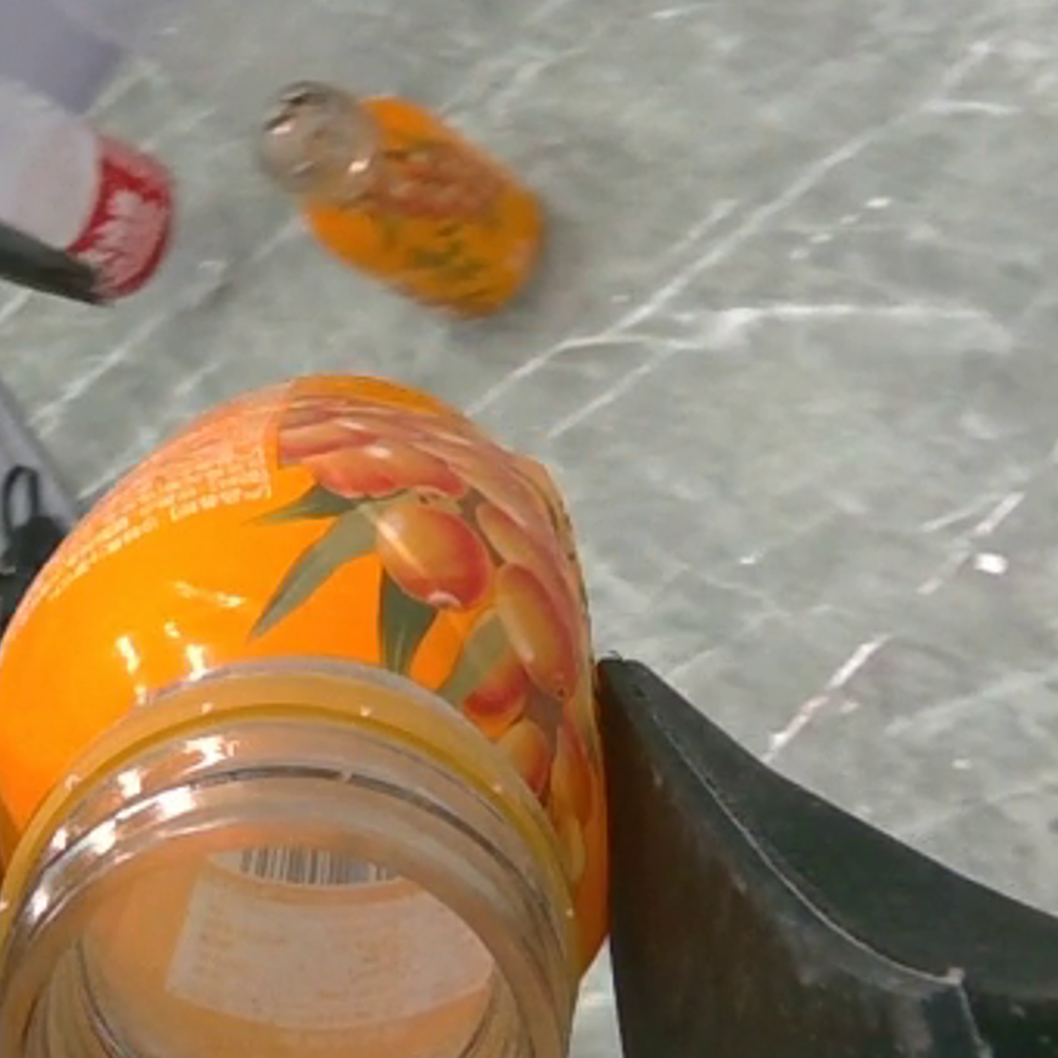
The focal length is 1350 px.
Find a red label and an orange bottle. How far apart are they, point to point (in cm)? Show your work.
Red label: at (122, 234), depth ~ 58.1 cm
Orange bottle: at (287, 785), depth ~ 9.6 cm
Gap across the image ~ 16.8 cm
Depth gap = 58.1 - 9.6 = 48.5 cm
Straight-line distance = sqrt(gap across the image**2 + depth gap**2) = sqrt(16.8**2 + 48.5**2) = 51.3 cm
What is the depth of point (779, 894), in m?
0.081
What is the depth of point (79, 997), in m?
0.104
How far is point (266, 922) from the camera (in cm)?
10.4
